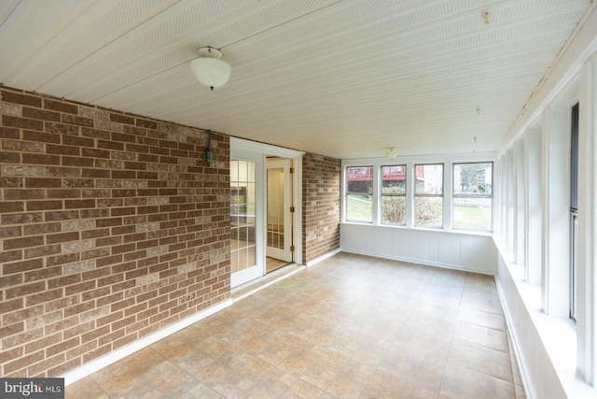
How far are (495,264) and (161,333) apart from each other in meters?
5.42

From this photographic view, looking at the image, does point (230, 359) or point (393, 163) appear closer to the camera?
point (230, 359)

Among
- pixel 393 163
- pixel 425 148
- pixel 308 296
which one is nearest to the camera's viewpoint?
pixel 308 296

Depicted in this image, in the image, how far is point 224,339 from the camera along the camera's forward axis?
2.79 meters

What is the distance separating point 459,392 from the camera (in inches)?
81.4

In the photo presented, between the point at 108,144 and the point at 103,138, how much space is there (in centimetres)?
6

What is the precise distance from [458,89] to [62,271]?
132 inches

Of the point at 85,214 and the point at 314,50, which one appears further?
the point at 85,214

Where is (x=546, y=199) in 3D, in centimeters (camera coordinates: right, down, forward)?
(171, 0, 183)

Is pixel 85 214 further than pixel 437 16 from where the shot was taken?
Yes

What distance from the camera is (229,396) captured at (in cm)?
203

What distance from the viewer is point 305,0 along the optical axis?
1.02 meters

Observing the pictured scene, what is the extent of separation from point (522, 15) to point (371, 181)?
524cm

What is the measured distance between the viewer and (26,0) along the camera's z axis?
1.04 m

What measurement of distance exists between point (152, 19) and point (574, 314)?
2980 millimetres

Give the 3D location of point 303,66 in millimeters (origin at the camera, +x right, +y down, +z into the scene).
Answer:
(31, -793, 1586)

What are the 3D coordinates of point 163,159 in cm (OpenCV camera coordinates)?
(-144, -43, 283)

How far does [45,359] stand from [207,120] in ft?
8.00

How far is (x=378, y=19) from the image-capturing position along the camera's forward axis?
1138 millimetres

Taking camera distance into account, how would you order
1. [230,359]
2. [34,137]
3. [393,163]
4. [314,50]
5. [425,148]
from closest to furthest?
1. [314,50]
2. [34,137]
3. [230,359]
4. [425,148]
5. [393,163]

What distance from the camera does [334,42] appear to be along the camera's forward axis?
1325 millimetres

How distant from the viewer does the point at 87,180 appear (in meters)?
2.27

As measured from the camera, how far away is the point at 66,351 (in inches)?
84.7
